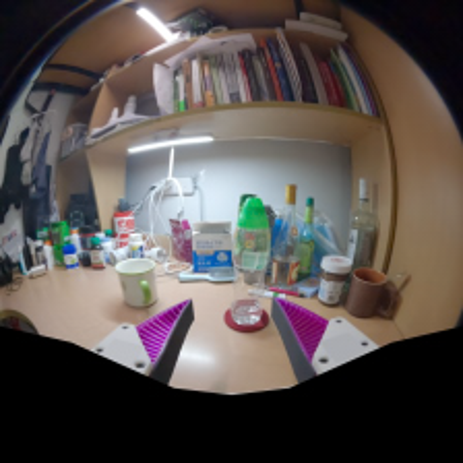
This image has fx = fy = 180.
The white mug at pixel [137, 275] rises 9.1 centimeters from the tabletop.
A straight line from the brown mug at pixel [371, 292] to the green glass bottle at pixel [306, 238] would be 24.5 centimeters long.
